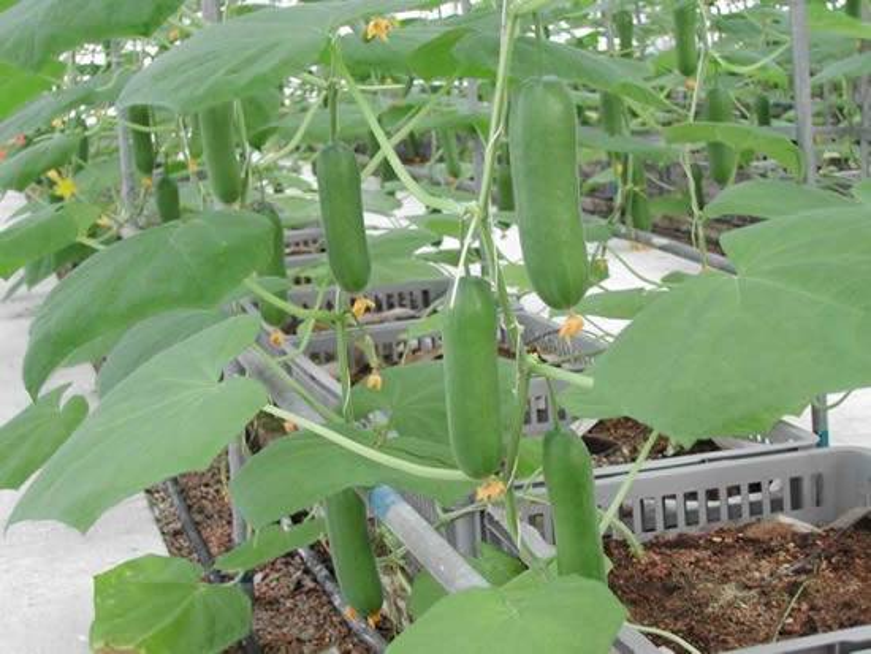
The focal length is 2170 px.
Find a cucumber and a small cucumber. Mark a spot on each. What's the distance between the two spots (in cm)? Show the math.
Cucumber: at (548, 190), depth ≈ 139.6 cm
Small cucumber: at (472, 379), depth ≈ 139.6 cm
Offset in the image plane ≈ 13.1 cm
Depth offset = 139.6 - 139.6 = 0.0 cm
Distance = sqrt(offset in the image plane^2 + depth offset^2) = sqrt(13.1^2 + 0.0^2) = 13.1 cm
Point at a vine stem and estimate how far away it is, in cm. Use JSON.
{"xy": [368, 450], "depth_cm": 159.0}
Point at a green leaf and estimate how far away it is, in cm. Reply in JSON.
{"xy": [149, 428], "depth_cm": 152.2}
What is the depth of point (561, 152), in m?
1.402
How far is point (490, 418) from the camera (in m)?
1.402
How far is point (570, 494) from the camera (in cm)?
146.2
